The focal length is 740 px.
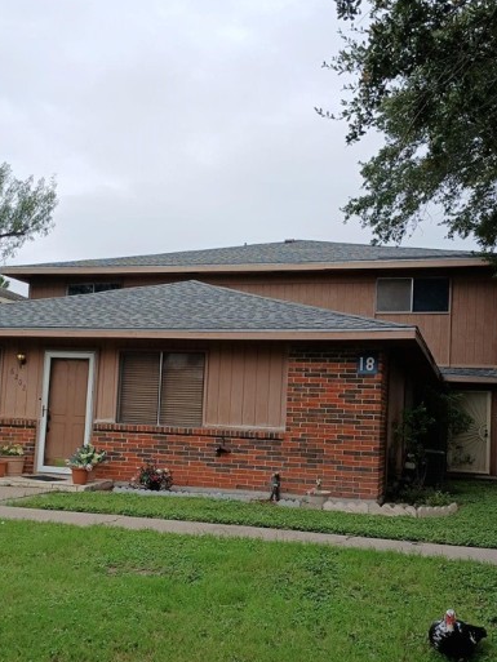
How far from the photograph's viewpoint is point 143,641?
13.9ft

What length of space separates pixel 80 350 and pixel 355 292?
25.4 feet

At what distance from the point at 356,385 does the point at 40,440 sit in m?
5.30

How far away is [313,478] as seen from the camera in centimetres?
1069

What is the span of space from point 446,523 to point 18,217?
2282 cm

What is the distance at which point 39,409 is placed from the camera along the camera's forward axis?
1219cm

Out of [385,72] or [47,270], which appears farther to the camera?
[47,270]

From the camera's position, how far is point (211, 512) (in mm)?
8561

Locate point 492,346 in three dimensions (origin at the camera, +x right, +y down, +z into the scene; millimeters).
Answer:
(5511, 368, 17040)

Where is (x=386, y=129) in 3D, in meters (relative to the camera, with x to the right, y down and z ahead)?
(1.74, -2.54, 9.68)

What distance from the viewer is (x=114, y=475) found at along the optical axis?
11.6m

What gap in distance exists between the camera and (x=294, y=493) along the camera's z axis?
35.2 feet

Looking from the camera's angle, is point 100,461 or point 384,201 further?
point 384,201

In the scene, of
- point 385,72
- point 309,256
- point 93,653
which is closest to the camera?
point 93,653

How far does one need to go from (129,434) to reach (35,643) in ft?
24.3

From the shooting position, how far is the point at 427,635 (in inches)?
172

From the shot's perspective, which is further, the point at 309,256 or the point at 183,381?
the point at 309,256

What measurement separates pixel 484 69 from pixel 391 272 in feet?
29.9

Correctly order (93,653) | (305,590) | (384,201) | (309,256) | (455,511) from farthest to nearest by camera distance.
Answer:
(309,256) → (384,201) → (455,511) → (305,590) → (93,653)

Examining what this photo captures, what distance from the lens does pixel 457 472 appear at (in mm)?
17473

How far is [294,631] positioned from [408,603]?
969mm

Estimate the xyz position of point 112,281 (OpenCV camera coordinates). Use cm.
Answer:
(-356, -128, 1951)

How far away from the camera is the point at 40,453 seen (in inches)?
476
